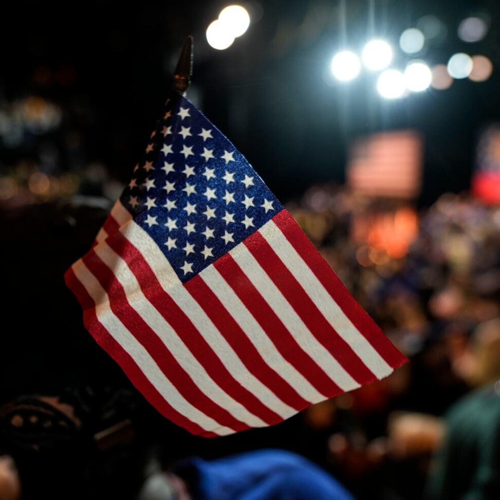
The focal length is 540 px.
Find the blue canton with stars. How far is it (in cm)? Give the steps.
Location: (196, 191)
Endpoints: (168, 101), (217, 258)
Span in the image = sqrt((217 - 168)^2 + (258 - 101)^2) = 164 px
True span: about 14.0 cm
Depth = focal length * true span / span in the image = 540 * 14.0 / 164 = 46.1 cm
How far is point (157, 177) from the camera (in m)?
0.459
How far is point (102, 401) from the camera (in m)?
0.490
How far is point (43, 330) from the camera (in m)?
0.474
